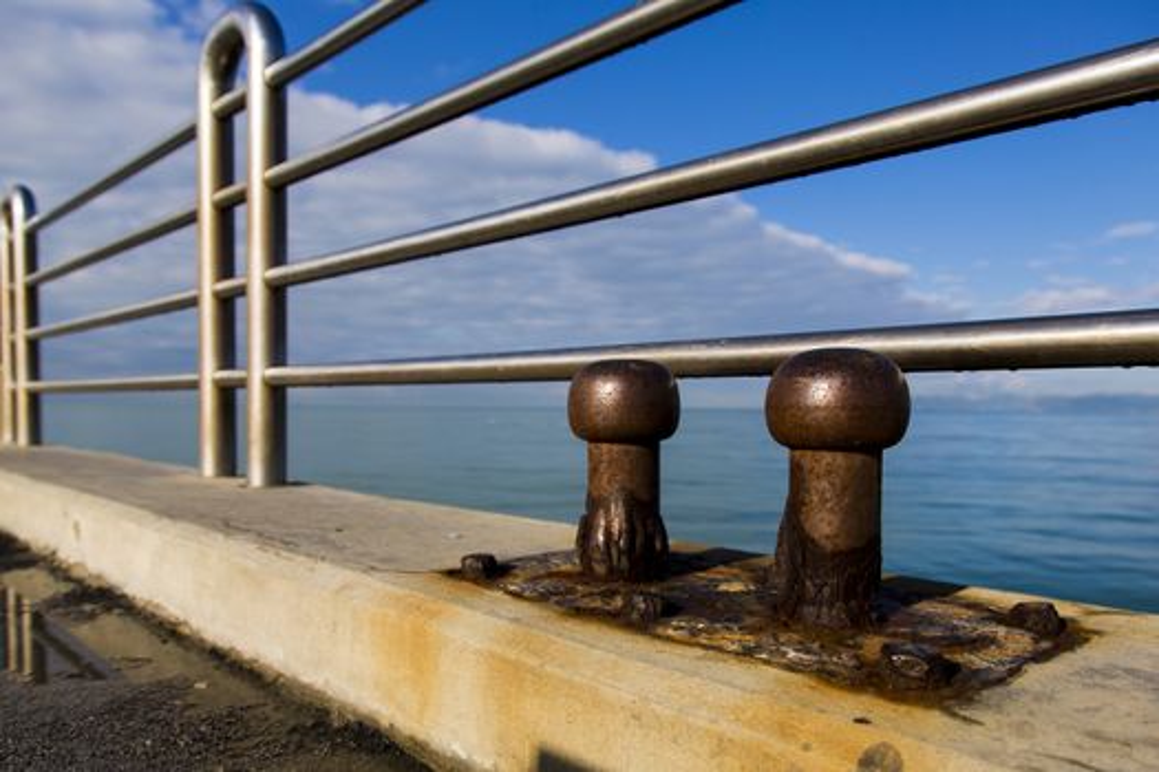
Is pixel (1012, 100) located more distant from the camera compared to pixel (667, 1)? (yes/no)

no

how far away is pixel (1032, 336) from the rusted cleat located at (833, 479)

That's roughly 7.1 inches.

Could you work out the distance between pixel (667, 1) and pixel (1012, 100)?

It's about 14.5 inches.

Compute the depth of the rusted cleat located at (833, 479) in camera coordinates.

It's 33.6 inches away.

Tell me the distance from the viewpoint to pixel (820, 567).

It's about 33.5 inches away.

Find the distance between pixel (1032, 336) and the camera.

Close to 34.3 inches.

